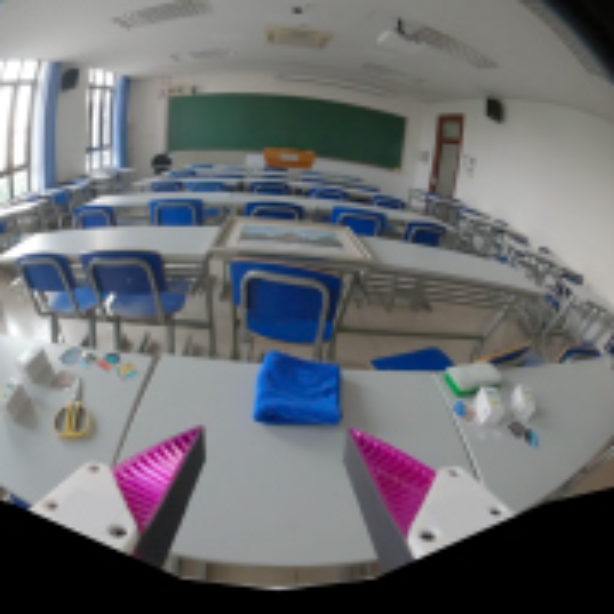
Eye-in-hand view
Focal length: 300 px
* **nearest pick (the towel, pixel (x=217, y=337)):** The towel
